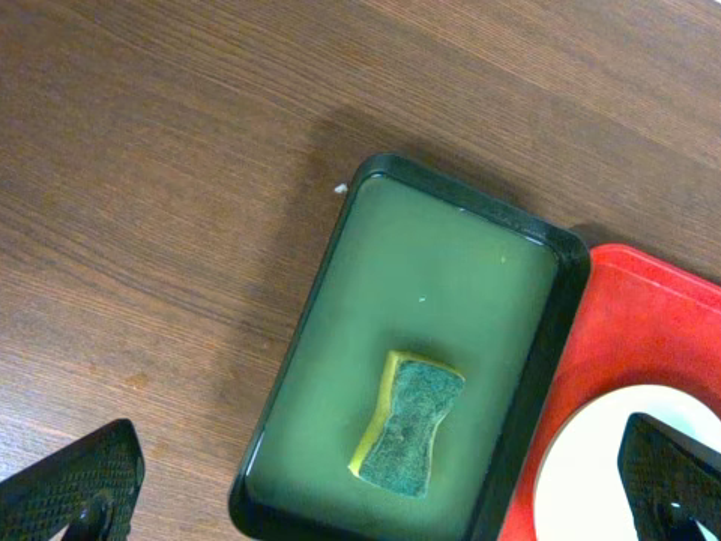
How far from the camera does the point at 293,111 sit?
0.367 m

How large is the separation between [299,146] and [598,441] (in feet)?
1.091

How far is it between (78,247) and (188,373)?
0.115 meters

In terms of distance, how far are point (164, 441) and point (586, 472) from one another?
1.064 ft

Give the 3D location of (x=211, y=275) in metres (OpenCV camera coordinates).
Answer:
(-0.106, 0.004, 0.355)

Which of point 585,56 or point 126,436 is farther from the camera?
point 585,56

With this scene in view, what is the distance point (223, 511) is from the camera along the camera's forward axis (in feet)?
1.150

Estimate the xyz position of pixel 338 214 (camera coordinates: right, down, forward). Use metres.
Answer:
(-0.016, -0.042, 0.368)

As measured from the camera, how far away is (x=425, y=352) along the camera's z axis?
0.370m

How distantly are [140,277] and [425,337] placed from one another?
21.0 centimetres

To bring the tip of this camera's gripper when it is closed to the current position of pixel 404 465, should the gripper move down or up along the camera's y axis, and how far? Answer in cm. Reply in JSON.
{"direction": "down", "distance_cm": 10.3}

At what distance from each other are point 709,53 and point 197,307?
486 mm

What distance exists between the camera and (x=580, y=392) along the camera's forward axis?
1.272 feet

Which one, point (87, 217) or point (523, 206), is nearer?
point (87, 217)

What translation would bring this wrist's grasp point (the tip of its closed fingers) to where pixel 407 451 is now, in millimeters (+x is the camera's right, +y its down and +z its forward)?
(30, 93, 245)

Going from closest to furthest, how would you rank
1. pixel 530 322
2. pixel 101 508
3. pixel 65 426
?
1. pixel 101 508
2. pixel 65 426
3. pixel 530 322

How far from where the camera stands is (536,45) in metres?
0.395

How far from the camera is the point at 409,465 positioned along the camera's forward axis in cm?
34.0

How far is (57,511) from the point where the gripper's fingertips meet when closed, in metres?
0.053

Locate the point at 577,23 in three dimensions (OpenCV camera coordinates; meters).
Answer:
(0.184, -0.209, 0.401)

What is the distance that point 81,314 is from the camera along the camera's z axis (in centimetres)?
34.2

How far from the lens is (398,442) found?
0.340 metres

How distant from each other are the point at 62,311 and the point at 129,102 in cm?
15.2

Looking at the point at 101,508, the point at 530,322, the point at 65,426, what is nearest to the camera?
the point at 101,508

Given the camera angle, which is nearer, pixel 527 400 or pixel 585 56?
pixel 527 400

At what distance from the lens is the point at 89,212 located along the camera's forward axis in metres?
0.345

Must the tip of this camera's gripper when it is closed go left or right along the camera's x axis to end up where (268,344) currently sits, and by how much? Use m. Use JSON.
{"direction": "left", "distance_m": 0.070}
